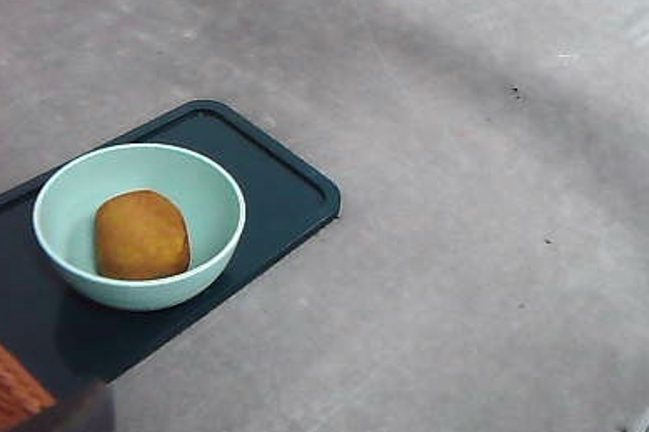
1. Set the gripper width for the fruit near <140, 236>: how wide is it, in cm?
About 6 cm, judging by the image.
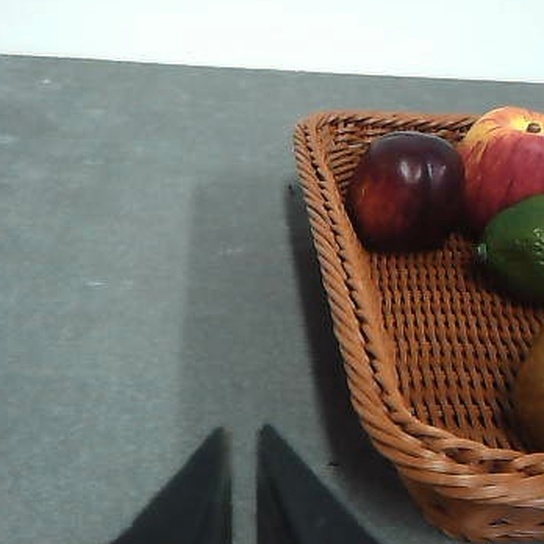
2. Set the gripper width for the dark purple round fruit near <407, 191>: how wide is it, in cm?
About 6 cm, judging by the image.
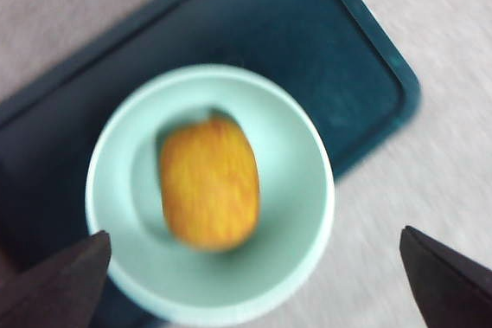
3. Set the gripper width for the brown-orange fruit near <209, 182>: how wide is it, in cm?
About 5 cm, judging by the image.
